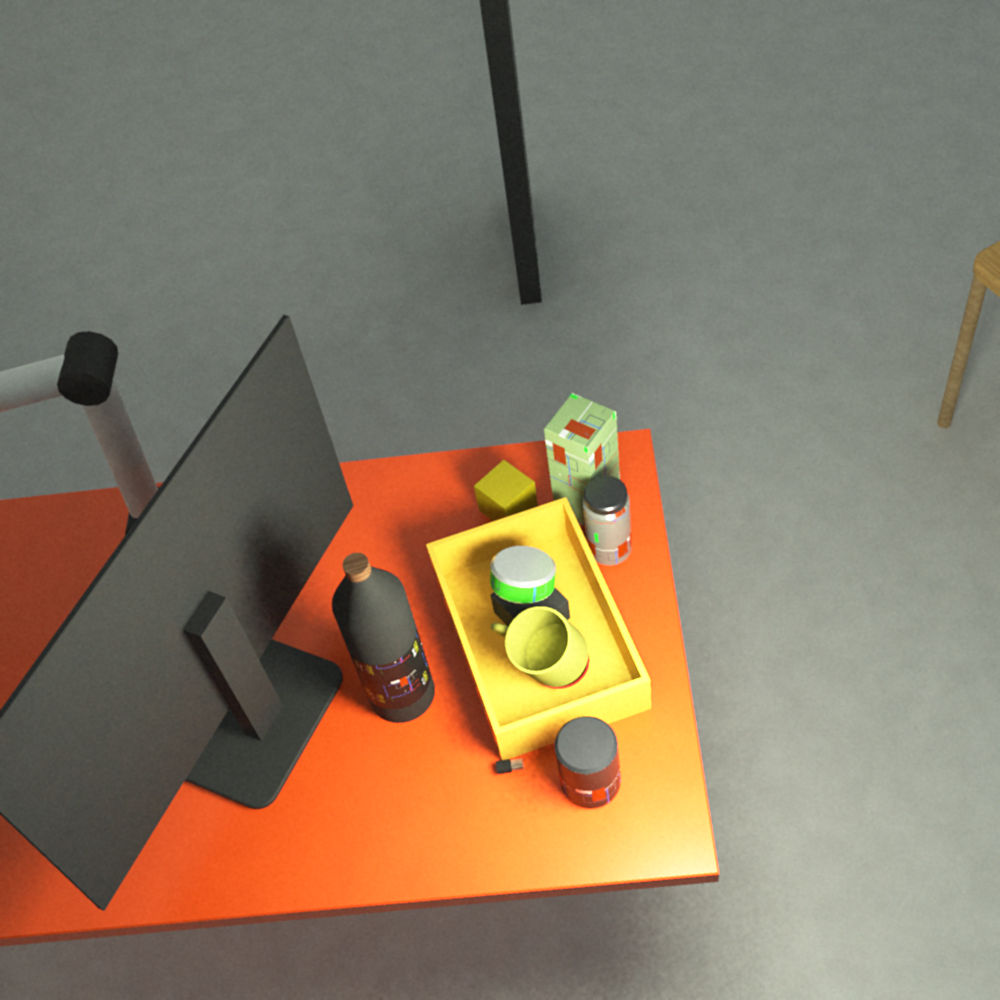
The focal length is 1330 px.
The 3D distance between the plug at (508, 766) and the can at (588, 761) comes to 0.15 m.
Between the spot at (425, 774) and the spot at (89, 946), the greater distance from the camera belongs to the spot at (89, 946).
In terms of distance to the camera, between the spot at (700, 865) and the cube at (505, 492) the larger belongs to the cube at (505, 492).
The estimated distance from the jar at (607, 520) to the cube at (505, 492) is 0.18 m.
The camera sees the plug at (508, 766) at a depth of 1.65 m.
